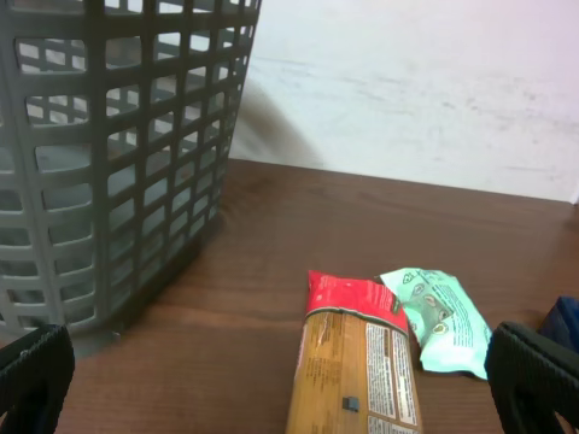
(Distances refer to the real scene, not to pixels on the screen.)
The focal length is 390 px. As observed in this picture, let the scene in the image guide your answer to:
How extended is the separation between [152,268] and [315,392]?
0.492 feet

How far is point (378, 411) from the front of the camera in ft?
0.808

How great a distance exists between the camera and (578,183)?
661mm

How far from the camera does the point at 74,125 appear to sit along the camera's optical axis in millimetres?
169

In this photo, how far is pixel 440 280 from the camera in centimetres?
35.1

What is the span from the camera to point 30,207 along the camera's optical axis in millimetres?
181

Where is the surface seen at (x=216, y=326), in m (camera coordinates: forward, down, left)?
(0.324, 0.091, 0.061)

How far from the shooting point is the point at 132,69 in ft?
0.606

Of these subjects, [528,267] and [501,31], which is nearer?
[528,267]

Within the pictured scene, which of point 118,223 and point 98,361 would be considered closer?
point 118,223

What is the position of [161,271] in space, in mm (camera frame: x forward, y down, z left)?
(319, 45, 105)

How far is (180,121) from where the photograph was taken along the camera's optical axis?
9.77 inches

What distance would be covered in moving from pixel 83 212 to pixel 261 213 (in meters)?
0.297

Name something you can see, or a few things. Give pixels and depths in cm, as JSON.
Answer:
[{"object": "mint green packet", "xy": [438, 320], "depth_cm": 32.2}]

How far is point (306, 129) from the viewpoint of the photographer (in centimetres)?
60.5

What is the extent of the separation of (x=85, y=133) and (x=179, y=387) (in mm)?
185

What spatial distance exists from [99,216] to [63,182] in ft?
0.109

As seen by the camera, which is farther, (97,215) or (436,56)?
(436,56)
